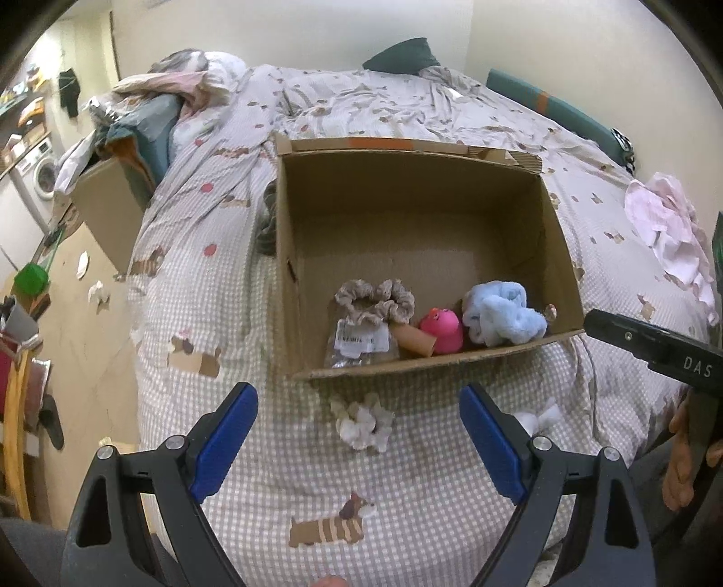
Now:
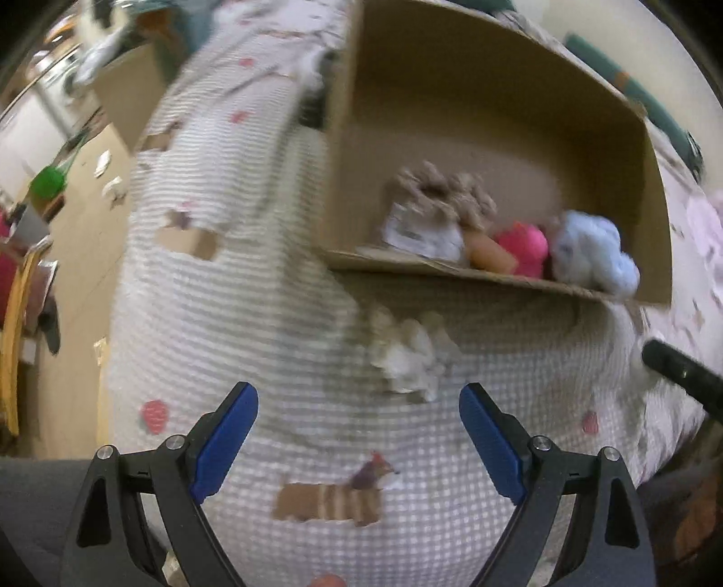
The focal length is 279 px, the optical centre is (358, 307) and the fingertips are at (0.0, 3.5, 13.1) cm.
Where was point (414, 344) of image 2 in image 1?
[357, 417]
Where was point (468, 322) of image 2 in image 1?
[403, 392]
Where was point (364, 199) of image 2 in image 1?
[315, 318]
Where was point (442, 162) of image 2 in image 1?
[369, 272]
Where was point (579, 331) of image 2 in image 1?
[504, 375]
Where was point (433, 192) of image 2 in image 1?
[364, 300]
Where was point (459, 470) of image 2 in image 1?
[418, 496]
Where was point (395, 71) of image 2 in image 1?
[321, 204]
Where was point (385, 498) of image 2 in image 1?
[366, 522]
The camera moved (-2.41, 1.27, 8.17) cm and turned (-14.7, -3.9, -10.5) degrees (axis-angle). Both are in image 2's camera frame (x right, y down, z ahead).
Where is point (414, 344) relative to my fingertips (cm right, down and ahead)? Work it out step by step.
Match in image 1: (357, 417)
Lens distortion: small
With the camera's turn undone = (357, 417) rotated by (14.7, 3.9, 10.5) degrees = (363, 341)
Shift in x = 363 - 414 = -51 px
Pixels from centre = 363 - 358 = 5 px
Depth = (focal length * move right - pixels from centre * move ahead) / shift = (279 * (-2.41) - 5 * 8.17) / (-51) = (-672.39 - 40.85) / (-51) = -713.24 / (-51) = 14.0 cm
Right of the camera = (x - centre x) * depth / focal length = (414 - 358) * 14.0 / 279 = 2.8 cm
Down from the camera = (y - centre y) * depth / focal length = (344 - 307) * 14.0 / 279 = 1.9 cm
Offset = (right, down, depth) - fingertips = (2.8, 1.9, 14.0) - (0.0, 3.5, 13.1) = (2.8, -1.6, 0.9) cm
Would closing now pinch that exact spot? maybe
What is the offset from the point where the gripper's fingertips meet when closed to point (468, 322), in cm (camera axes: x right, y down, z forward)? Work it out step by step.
Match in image 1: (403, 392)
Lens distortion: too large to triangulate
Depth by eye ~ 17.5 cm
Right of the camera ~ 7.3 cm
Down from the camera ~ 1.0 cm
Offset = (right, down, depth) - fingertips = (7.3, 1.0, 17.5) - (0.0, 3.5, 13.1) = (7.3, -2.5, 4.4) cm
Would closing now pinch that exact spot? no
